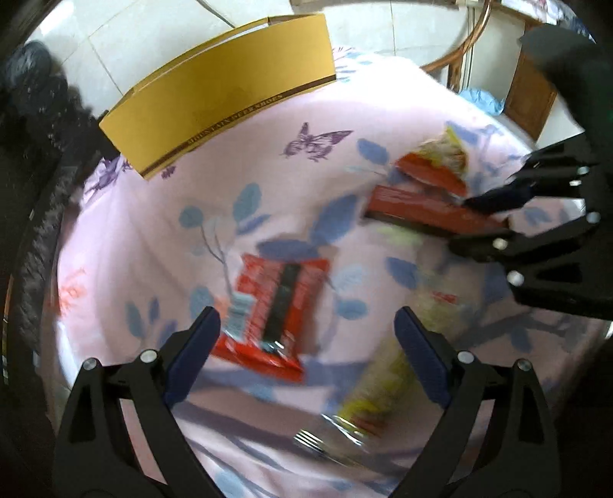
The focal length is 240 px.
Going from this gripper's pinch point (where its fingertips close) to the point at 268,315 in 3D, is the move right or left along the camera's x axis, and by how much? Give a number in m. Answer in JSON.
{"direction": "left", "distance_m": 0.021}

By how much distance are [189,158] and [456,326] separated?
0.347 meters

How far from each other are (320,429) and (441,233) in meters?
0.158

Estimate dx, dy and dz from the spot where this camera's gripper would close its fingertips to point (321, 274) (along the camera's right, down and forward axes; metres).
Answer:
(0.011, -0.015, 0.025)

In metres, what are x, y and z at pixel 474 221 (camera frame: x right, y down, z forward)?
(0.127, -0.018, 0.145)

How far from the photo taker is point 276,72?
0.250 meters

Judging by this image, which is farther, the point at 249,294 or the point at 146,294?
the point at 146,294

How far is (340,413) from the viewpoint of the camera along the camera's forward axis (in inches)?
4.59

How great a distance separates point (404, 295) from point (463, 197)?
10.3 cm

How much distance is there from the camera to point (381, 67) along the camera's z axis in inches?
11.39

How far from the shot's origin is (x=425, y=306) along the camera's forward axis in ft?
0.448

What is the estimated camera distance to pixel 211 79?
0.221m

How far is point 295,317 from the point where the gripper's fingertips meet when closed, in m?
0.010

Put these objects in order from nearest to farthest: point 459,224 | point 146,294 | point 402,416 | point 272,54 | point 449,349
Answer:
1. point 449,349
2. point 402,416
3. point 459,224
4. point 146,294
5. point 272,54

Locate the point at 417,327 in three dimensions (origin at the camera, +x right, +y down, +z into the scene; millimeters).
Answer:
(48, 36, 89)

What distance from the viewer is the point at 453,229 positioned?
14.7cm

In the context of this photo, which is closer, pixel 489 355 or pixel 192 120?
pixel 489 355

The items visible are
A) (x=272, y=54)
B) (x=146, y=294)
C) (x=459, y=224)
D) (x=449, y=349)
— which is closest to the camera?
(x=449, y=349)

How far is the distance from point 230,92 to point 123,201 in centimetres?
22.7

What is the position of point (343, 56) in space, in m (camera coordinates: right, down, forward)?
(0.076, -0.384, 0.363)

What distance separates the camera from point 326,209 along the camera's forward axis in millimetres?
190

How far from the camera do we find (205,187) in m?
0.239

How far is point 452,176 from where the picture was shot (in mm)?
169

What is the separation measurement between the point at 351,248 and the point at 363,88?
0.827 ft

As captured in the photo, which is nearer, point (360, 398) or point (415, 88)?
point (360, 398)

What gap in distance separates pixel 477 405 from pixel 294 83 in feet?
1.187

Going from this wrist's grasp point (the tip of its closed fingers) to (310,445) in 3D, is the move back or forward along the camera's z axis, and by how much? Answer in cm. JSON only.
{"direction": "back", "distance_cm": 2.3}
